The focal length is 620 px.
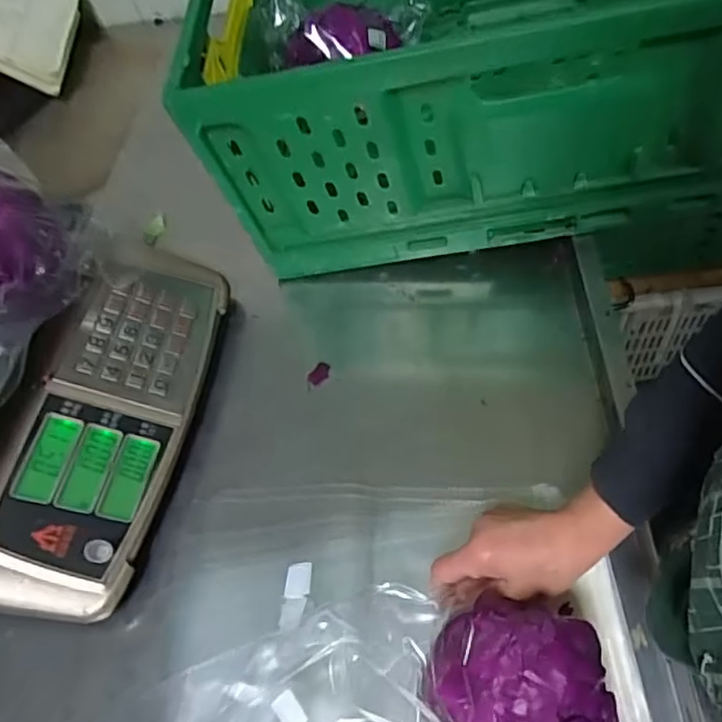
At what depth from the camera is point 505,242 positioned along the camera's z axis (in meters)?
0.622

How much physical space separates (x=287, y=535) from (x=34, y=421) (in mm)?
224

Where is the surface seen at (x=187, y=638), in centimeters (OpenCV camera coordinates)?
(-13.1, 22.0, 49.7)

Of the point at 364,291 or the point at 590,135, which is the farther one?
the point at 364,291

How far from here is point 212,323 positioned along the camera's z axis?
64.1 cm

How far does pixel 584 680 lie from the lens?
13.15 inches

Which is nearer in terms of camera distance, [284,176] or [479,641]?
[479,641]

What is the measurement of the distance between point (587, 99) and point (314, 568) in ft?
1.430

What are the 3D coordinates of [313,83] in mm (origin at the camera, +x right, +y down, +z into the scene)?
(-29, -206, 496)

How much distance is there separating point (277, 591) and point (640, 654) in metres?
0.289

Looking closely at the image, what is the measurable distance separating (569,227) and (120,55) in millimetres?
703

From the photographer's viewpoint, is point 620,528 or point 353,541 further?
point 353,541

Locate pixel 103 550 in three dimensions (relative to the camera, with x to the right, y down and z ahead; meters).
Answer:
(-0.197, 0.152, 0.517)

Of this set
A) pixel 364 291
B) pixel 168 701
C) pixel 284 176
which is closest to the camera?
pixel 168 701

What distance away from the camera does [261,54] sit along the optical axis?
751mm

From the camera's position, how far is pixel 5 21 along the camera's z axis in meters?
0.834

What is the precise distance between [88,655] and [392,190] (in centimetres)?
46.1

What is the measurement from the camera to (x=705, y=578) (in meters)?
0.245

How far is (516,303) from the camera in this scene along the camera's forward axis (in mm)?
712

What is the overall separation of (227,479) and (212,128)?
0.290 metres

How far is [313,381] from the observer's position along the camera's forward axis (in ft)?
2.006

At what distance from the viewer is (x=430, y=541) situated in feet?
1.638

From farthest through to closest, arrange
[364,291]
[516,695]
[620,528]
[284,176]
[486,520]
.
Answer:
[364,291], [284,176], [486,520], [620,528], [516,695]
